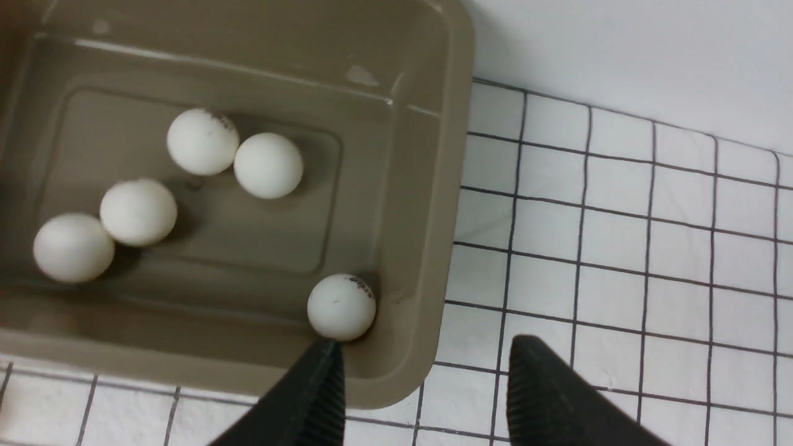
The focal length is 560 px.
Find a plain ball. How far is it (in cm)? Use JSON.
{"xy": [72, 242], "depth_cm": 30.6}
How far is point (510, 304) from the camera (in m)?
0.369
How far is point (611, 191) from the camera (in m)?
0.394
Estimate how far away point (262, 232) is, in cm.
35.3
